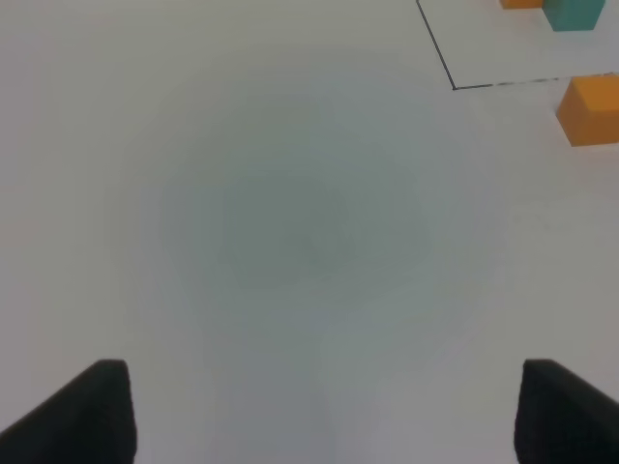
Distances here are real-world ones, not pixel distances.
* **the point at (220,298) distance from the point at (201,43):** 27.7cm
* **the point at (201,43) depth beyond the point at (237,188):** 10.2cm
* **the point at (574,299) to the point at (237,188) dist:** 25.5cm
